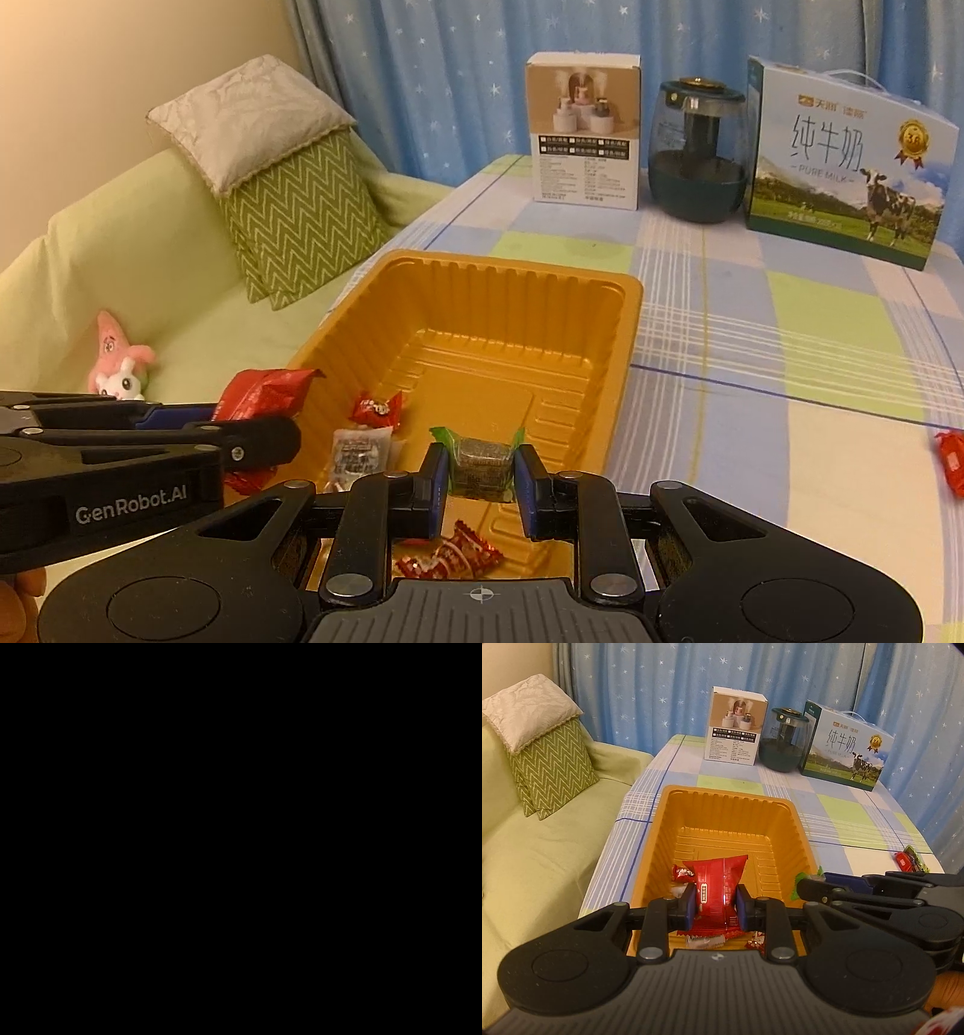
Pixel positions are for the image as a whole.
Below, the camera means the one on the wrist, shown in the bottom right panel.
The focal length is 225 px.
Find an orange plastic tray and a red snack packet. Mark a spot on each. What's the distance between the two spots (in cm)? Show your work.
Orange plastic tray: at (786, 824), depth ≈ 34.6 cm
Red snack packet: at (716, 881), depth ≈ 14.4 cm
Offset in the image plane ≈ 12.0 cm
Depth offset = 34.6 - 14.4 = 20.2 cm
Total distance = sqrt(offset in the image plane^2 + depth offset^2) = sqrt(12.0^2 + 20.2^2) = 23.5 cm
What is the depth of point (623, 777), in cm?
101.5
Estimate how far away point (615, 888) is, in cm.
27.5
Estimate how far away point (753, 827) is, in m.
0.377
